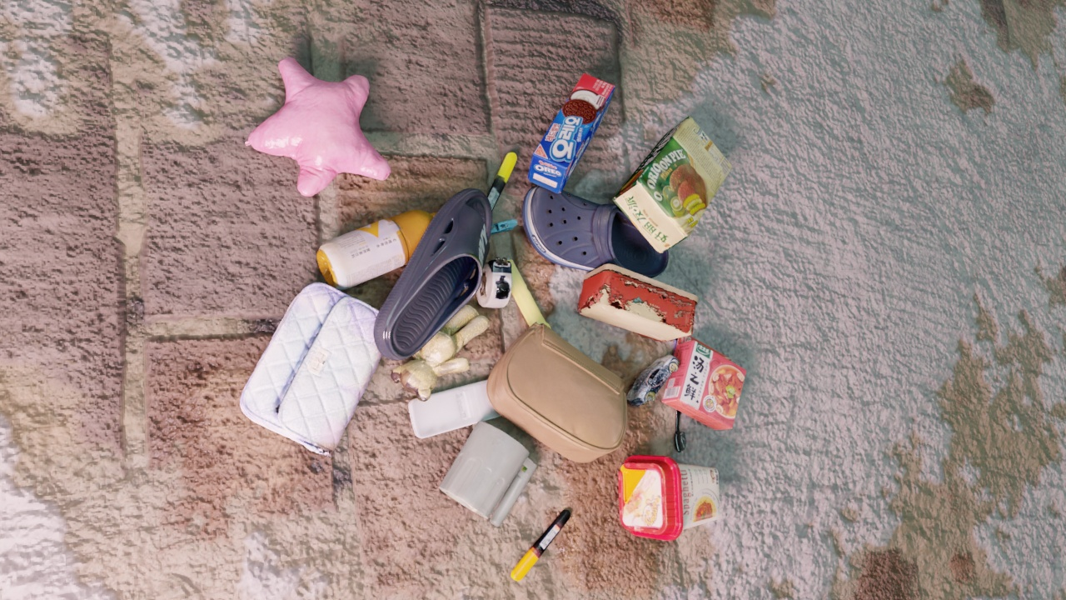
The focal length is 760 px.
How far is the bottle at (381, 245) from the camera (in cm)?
103.0
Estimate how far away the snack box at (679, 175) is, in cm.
118.7
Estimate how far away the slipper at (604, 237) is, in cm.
114.8
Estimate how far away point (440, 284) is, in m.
0.973
